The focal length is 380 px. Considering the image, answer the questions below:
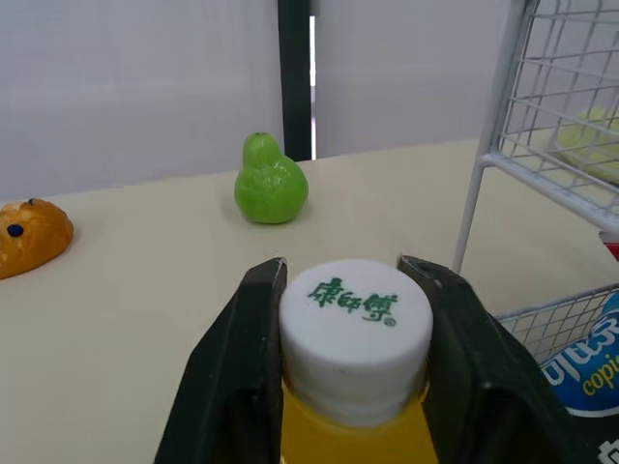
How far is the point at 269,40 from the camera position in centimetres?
54.7

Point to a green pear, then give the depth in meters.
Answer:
[270,181], 0.361 meters

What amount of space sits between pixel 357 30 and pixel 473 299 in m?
0.588

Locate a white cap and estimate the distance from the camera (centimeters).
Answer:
[356,313], 7.0 centimeters

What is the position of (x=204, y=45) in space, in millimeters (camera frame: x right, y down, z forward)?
(-149, -257, 524)

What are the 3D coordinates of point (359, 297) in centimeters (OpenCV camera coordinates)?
(0.9, 1.3, 7.4)

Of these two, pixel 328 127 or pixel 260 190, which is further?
pixel 328 127

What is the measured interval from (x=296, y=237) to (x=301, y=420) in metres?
0.292

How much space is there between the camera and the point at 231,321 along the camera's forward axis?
2.87 inches

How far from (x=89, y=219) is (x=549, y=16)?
0.424 m

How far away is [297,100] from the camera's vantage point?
60.0 cm

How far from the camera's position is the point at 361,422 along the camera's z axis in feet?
0.233

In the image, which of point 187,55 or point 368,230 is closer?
point 368,230

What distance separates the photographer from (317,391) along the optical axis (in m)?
0.069

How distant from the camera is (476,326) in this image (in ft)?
0.228

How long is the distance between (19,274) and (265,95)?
40.0 cm

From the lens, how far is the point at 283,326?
0.231ft

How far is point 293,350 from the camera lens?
0.068 metres

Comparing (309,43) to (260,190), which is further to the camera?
(309,43)
